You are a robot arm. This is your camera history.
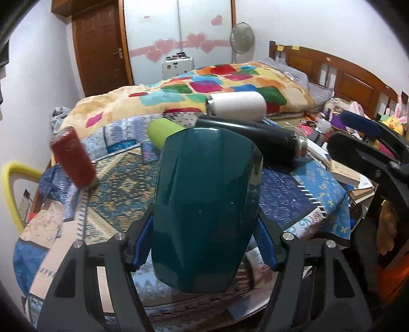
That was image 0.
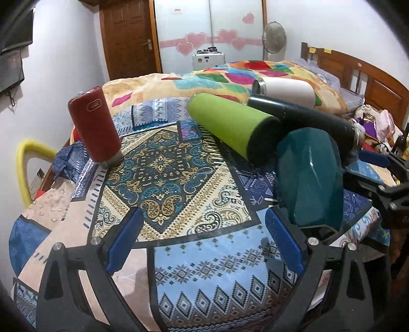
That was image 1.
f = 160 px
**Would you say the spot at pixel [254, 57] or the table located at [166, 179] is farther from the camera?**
spot at pixel [254, 57]

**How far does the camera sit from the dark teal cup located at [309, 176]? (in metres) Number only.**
0.097

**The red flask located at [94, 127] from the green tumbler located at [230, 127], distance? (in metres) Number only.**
0.183

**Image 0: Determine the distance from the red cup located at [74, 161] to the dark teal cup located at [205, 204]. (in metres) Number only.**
0.256

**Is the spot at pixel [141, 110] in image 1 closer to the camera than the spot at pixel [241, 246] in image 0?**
no

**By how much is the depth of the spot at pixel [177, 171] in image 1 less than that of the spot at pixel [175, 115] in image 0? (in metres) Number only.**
0.351

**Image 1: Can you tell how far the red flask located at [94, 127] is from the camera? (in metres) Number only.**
0.173

